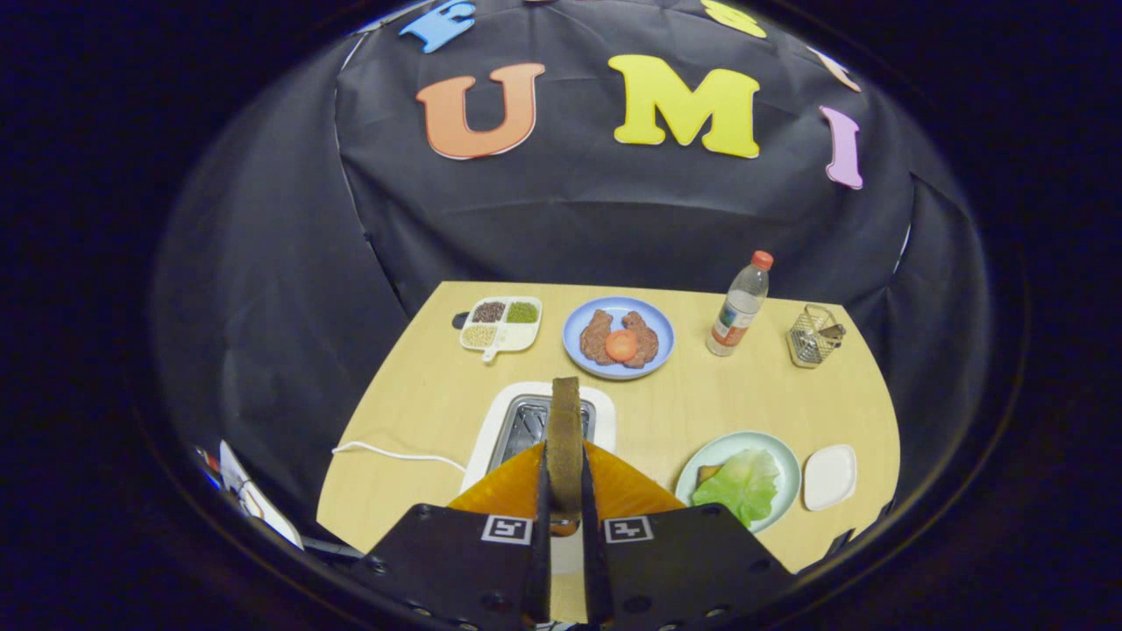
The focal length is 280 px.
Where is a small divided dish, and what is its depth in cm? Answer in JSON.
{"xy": [493, 334], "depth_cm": 52.7}
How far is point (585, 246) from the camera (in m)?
0.71
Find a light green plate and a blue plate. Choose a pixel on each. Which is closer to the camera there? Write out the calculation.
Light green plate: at (742, 441), depth ≈ 32.4 cm
Blue plate: at (617, 305), depth ≈ 58.4 cm
Compare the depths: 32.4 < 58.4
Closer to the camera: light green plate
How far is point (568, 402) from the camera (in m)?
0.14
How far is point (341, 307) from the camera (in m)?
0.56
